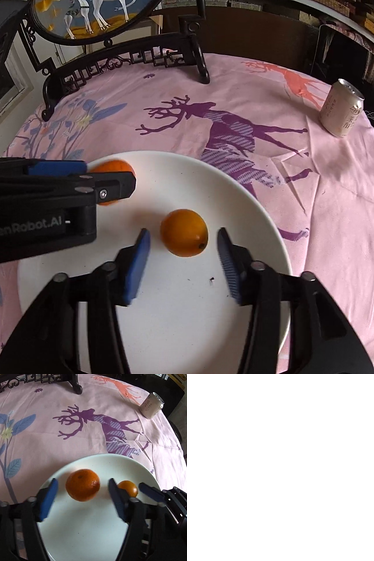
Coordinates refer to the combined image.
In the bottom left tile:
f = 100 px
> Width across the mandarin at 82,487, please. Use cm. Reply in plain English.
It measures about 4.5 centimetres.
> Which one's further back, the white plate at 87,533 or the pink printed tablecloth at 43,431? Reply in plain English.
I'd go with the pink printed tablecloth.
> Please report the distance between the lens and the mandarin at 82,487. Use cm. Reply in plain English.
I'd estimate 11.7 centimetres.
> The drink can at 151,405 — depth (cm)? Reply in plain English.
The camera is 24.8 centimetres from the drink can at 151,405.
